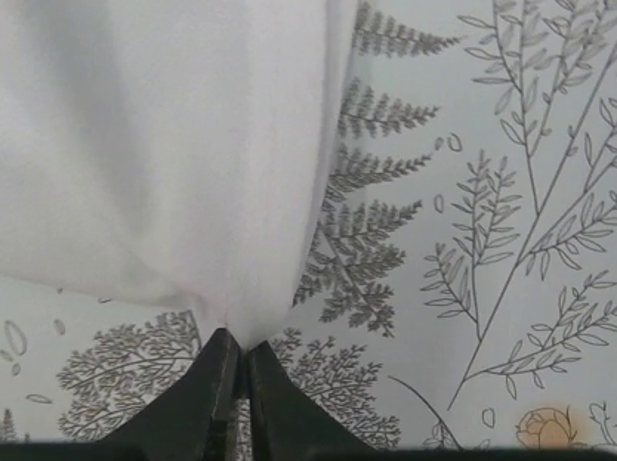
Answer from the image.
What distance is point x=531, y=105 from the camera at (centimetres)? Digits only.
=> 16.4
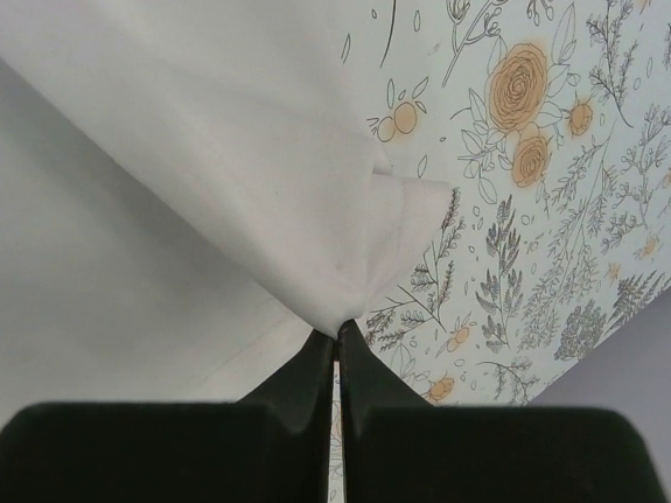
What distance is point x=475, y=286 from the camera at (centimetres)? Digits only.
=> 25.5
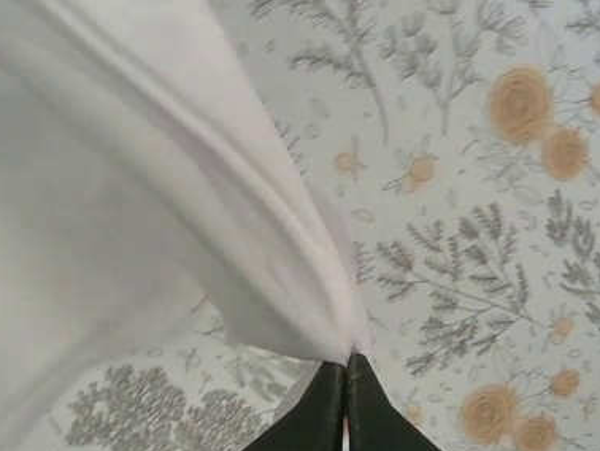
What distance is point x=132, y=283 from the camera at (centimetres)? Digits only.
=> 30.5
